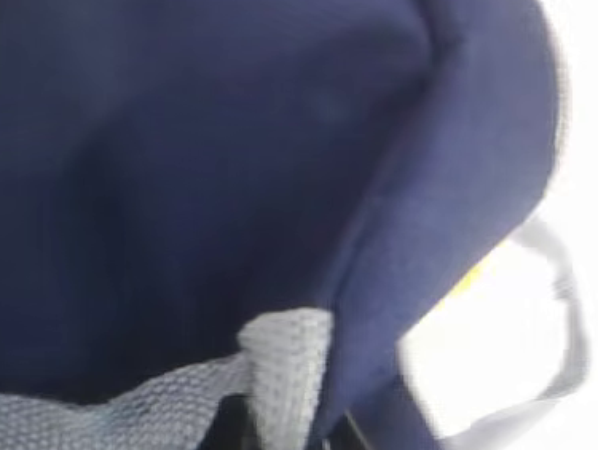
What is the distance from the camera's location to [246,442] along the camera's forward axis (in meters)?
0.099

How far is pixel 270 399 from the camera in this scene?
4.15 inches

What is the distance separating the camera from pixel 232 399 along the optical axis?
0.377ft

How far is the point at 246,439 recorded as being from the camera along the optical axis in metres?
0.099

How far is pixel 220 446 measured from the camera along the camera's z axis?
9.7cm

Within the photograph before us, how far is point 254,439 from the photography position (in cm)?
10.0
